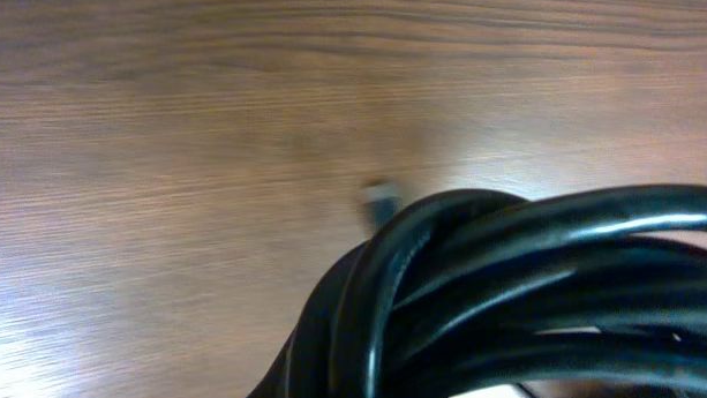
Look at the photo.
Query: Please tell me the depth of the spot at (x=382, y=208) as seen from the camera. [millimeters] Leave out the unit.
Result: 248
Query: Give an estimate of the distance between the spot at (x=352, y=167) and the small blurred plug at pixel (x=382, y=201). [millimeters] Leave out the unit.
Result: 31
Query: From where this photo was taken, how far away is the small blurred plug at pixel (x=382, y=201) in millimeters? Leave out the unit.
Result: 247
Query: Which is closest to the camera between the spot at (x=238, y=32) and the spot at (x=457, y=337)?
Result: spot at (x=457, y=337)
